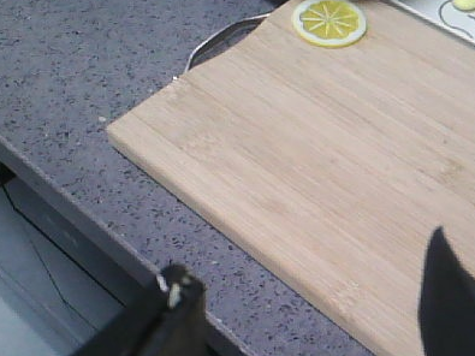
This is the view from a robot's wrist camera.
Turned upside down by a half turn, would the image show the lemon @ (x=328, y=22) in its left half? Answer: Yes.
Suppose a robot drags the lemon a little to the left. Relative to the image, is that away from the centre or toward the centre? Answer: Toward the centre.
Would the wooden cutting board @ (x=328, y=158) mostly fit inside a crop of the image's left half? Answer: No.
